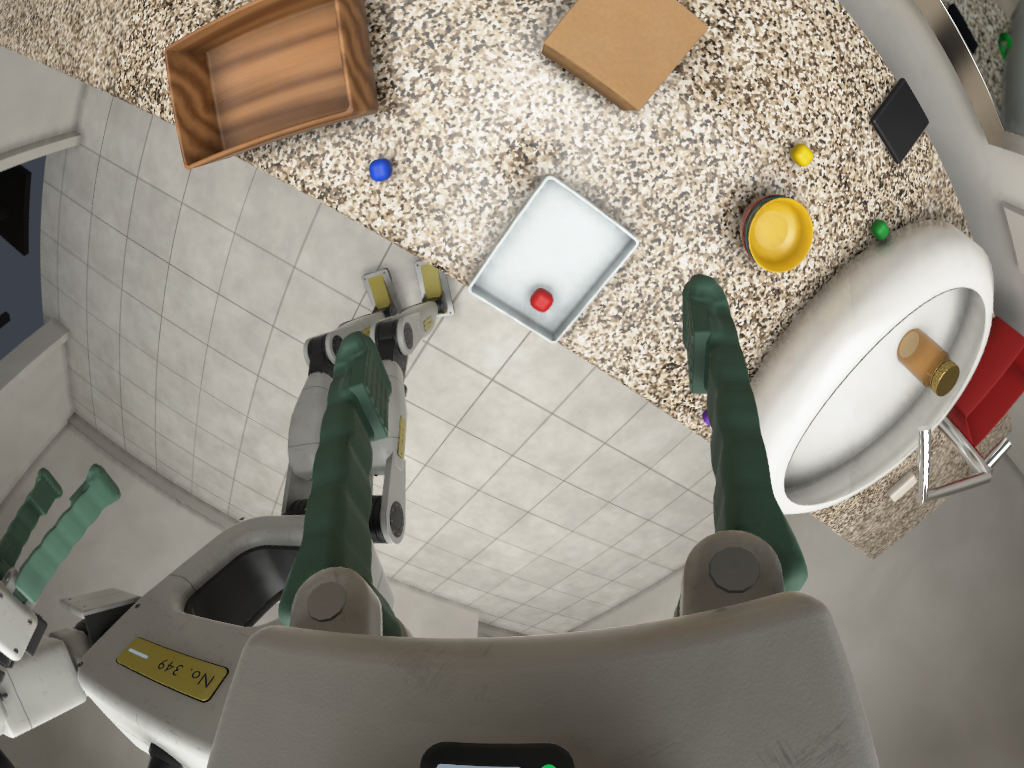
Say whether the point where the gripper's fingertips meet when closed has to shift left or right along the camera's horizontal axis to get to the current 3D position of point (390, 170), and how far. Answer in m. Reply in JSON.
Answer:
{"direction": "left", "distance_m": 0.152}

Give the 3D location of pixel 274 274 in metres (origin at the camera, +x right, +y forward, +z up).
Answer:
(-0.922, 1.487, 0.425)

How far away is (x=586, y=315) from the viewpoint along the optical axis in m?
0.588

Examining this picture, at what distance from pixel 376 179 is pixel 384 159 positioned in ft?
0.086

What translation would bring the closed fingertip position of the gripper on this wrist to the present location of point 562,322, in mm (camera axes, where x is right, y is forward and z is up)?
(62, 413, 64)

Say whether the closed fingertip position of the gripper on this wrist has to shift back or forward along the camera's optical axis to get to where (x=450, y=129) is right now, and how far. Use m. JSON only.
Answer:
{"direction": "forward", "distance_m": 0.276}

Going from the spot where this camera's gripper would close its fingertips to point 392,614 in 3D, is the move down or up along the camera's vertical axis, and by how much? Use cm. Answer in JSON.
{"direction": "down", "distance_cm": 7.2}

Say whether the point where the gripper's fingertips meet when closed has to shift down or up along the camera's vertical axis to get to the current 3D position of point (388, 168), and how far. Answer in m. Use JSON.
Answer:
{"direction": "up", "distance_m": 0.235}

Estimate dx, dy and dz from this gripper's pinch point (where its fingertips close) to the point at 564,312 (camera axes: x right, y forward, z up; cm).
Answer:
(6.4, 40.7, 7.7)

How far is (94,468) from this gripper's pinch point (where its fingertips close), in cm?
33.6

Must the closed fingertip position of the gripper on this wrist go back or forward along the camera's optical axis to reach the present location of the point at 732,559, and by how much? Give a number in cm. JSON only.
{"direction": "back", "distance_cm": 11.1}

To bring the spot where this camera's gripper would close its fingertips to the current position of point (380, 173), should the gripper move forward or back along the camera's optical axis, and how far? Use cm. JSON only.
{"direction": "forward", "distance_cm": 28.1}

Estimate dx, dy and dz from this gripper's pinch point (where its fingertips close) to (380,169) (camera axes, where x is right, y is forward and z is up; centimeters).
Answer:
(-16.1, 27.9, 23.2)

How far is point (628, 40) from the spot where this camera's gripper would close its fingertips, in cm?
37.0

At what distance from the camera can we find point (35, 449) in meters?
1.590

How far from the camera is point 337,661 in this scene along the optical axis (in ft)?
0.174

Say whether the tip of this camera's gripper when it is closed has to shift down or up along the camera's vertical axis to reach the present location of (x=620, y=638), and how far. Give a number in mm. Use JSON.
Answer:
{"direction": "down", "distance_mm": 55}

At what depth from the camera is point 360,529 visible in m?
0.107

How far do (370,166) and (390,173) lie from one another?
0.026 meters

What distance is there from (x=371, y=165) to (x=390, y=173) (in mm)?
26
